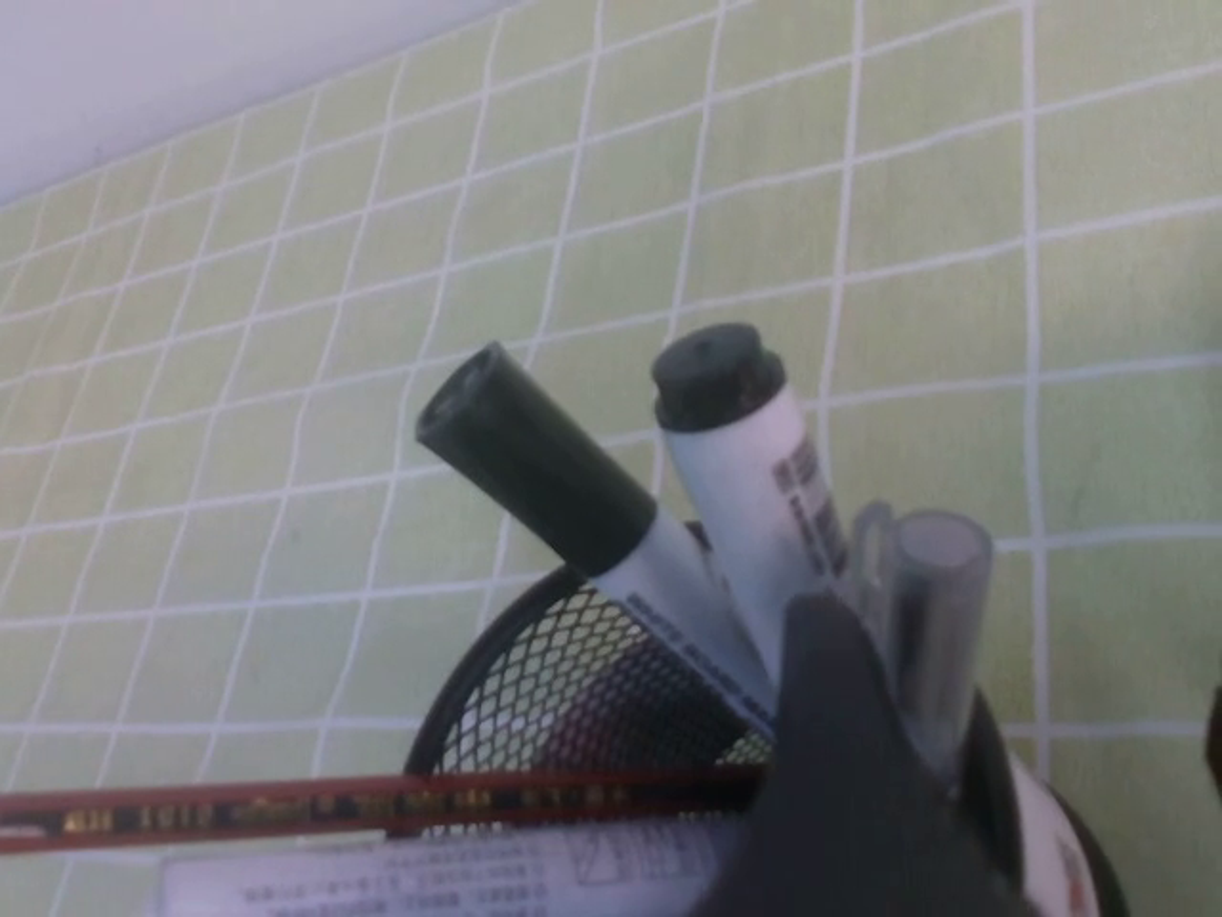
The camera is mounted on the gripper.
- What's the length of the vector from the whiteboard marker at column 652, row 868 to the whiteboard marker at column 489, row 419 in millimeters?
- 71 mm
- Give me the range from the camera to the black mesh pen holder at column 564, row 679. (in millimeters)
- 178 mm
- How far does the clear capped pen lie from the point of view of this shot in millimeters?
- 109 mm
